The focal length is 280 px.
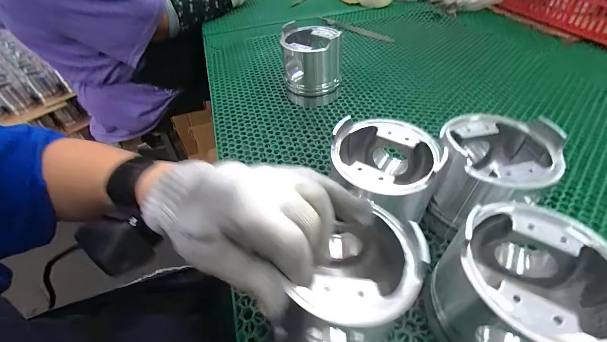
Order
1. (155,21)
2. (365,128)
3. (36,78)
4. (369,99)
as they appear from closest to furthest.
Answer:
(365,128), (369,99), (155,21), (36,78)

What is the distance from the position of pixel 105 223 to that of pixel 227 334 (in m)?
0.268

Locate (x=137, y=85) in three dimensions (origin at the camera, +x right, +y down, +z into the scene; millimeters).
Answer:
(-484, -249, 813)

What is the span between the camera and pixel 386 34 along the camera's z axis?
0.669 m

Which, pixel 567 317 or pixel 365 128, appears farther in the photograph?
pixel 365 128

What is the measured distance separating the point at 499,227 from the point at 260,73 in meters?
0.489

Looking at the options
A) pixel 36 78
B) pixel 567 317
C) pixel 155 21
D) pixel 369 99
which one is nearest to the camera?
pixel 567 317

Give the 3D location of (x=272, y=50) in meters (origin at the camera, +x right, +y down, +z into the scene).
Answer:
(-0.072, -0.277, 0.644)

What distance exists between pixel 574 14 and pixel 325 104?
1.936ft

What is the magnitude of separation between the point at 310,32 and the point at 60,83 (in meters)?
1.193

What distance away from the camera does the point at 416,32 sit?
0.667m

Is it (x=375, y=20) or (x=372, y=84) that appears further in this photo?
(x=375, y=20)

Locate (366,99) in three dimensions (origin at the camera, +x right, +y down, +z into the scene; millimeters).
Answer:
(111, -125, 490)

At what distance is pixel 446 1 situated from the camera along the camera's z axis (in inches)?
28.51

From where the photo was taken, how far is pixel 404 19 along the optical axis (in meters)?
0.725

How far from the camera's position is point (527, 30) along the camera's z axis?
60.3cm

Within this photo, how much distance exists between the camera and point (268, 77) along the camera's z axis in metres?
0.555

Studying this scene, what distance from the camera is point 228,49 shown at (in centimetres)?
65.7

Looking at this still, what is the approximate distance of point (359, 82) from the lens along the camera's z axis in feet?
1.735

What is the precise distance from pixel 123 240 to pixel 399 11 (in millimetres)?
824

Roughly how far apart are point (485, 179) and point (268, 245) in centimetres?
18.8

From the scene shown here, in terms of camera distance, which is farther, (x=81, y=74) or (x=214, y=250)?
(x=81, y=74)

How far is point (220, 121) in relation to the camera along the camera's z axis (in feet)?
1.556
